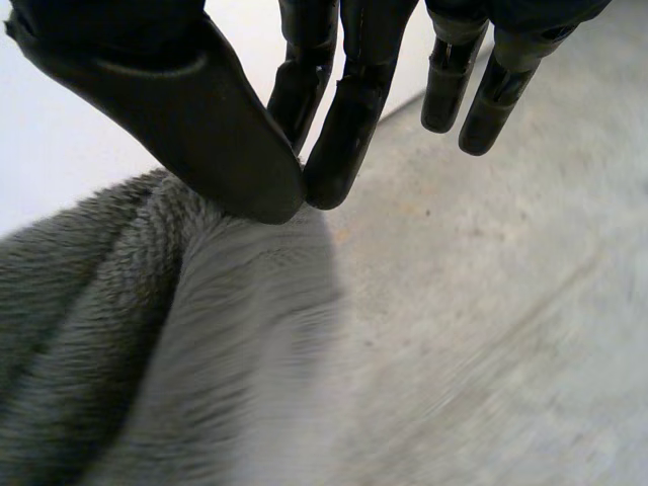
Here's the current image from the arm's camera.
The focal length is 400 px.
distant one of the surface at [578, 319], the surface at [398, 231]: The surface at [398, 231].
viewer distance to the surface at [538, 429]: 0.522 m.
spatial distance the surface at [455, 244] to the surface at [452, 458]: 0.319 m.
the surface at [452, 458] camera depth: 0.528 m.
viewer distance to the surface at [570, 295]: 0.591 m.
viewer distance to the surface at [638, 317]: 0.558 m.
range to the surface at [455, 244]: 0.667 m.
